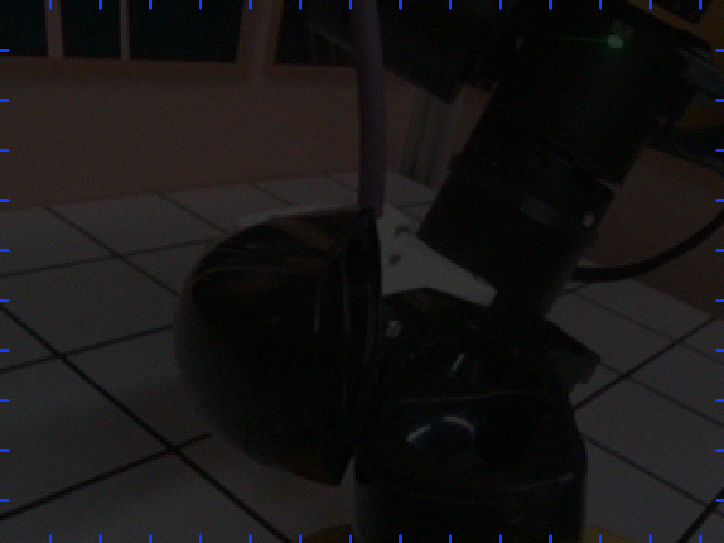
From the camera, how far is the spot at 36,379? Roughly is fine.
about 43cm
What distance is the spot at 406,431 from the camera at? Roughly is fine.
about 7cm
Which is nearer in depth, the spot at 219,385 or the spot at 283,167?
the spot at 219,385
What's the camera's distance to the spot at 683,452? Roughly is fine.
about 48cm
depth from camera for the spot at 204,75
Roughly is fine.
about 71cm
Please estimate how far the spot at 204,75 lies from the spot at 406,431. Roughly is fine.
about 67cm
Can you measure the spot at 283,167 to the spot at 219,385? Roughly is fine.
about 75cm
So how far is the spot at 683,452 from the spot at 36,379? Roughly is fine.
about 36cm
